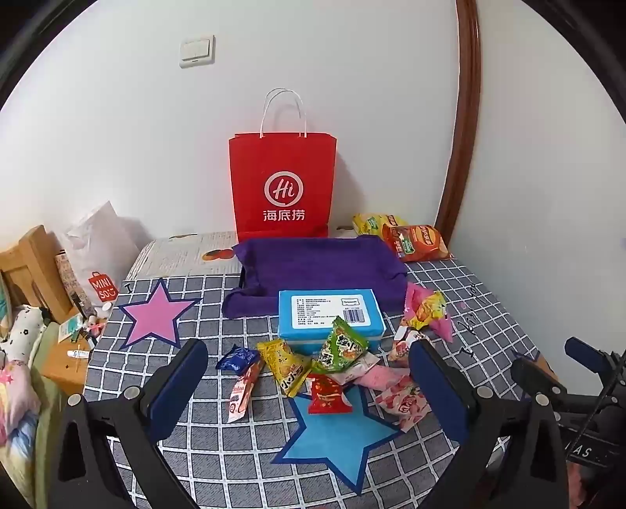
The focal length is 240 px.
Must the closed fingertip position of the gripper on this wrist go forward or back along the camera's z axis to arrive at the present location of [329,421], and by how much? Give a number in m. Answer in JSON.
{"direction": "forward", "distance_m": 0.134}

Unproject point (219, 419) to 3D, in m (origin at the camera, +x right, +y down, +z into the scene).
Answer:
(-0.114, 0.191, 0.252)

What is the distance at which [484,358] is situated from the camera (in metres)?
0.332

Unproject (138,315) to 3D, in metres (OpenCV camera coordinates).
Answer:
(-0.330, 0.085, 0.376)

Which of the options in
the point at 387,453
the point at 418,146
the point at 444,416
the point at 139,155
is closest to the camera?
the point at 444,416

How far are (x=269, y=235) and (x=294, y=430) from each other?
0.431 meters

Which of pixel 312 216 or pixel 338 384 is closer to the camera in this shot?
pixel 338 384

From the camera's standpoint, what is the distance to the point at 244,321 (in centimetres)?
40.0

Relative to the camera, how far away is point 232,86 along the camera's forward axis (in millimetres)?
428

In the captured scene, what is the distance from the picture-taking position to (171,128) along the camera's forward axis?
0.450 meters

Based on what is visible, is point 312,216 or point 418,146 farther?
point 418,146

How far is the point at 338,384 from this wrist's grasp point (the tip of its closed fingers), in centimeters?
20.2

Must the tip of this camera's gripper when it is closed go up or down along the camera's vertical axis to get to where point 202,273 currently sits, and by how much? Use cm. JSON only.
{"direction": "up", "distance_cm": 3.1}

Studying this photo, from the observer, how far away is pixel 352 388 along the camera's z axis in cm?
30.8

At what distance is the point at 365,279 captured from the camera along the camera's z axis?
1.654ft

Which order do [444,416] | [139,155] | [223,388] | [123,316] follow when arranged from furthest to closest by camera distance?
[139,155] → [123,316] → [223,388] → [444,416]

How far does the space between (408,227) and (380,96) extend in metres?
0.376

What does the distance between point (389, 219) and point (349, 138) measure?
0.255m

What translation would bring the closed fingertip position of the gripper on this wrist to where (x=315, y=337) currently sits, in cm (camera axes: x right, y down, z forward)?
(1.1, 5.6, 19.7)

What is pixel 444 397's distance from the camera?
69 millimetres

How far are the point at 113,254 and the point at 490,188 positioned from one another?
3.580 ft

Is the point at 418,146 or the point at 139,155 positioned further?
the point at 418,146

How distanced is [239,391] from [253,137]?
45.3cm

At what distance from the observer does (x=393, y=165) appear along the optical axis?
64.0 centimetres

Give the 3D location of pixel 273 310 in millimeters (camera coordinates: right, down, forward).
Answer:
(-60, 66, 407)

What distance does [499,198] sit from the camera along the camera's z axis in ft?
1.722

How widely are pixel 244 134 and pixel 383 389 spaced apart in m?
0.592
